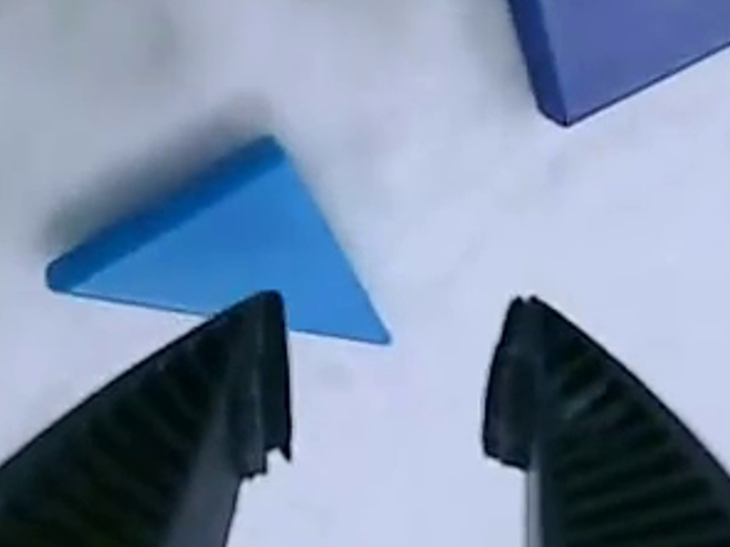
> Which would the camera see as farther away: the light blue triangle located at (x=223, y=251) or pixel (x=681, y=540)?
The light blue triangle located at (x=223, y=251) is further.
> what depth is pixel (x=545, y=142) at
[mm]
It's roughly 178 millimeters from the lens.
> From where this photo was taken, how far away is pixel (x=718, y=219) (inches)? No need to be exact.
8 inches, roughly.
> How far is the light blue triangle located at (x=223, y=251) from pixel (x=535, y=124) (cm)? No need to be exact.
That's roughly 5 centimeters.
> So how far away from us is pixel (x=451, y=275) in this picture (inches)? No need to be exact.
The depth is 7 inches.
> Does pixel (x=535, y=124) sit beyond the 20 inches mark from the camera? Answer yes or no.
no
